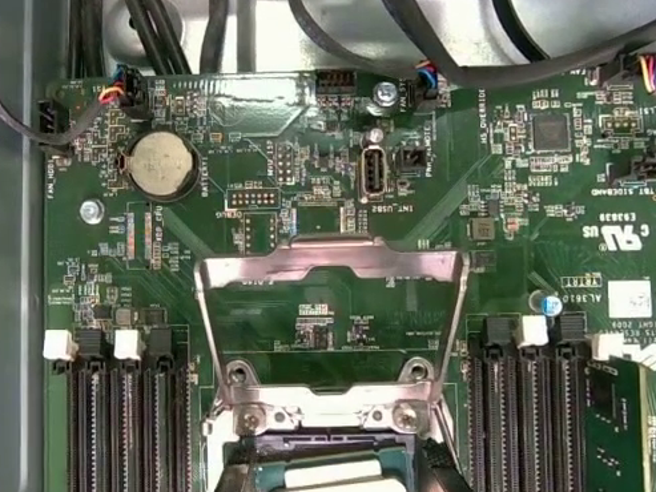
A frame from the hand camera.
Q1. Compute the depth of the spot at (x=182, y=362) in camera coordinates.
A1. The camera is 0.162 meters from the spot at (x=182, y=362).

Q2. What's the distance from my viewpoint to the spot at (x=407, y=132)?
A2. I'd say 0.169 meters.

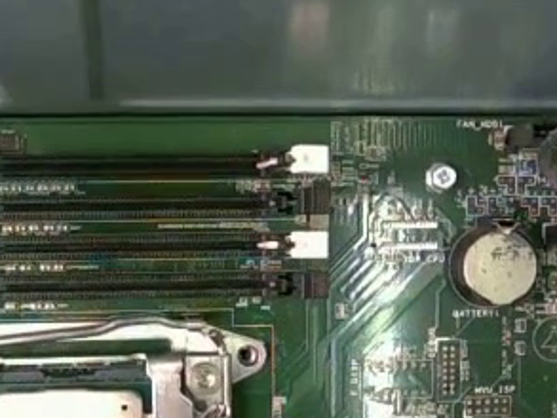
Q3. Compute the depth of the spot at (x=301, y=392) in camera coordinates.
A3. The camera is 0.201 meters from the spot at (x=301, y=392).

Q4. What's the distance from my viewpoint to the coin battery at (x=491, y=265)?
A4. I'd say 0.208 meters.

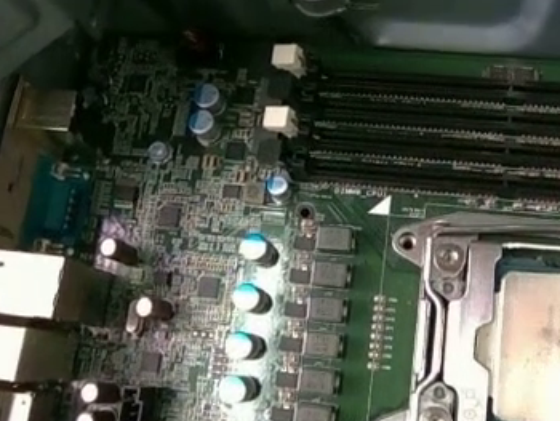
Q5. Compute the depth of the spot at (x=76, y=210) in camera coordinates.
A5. The camera is 0.209 meters from the spot at (x=76, y=210).

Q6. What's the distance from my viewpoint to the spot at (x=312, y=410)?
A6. I'd say 0.175 meters.

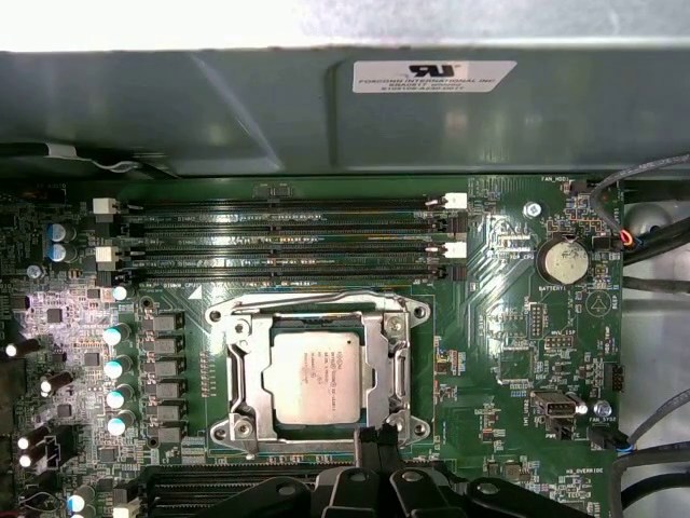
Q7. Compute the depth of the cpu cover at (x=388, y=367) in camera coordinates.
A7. The camera is 0.192 meters from the cpu cover at (x=388, y=367).

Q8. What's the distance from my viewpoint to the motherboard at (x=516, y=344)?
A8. I'd say 0.200 meters.

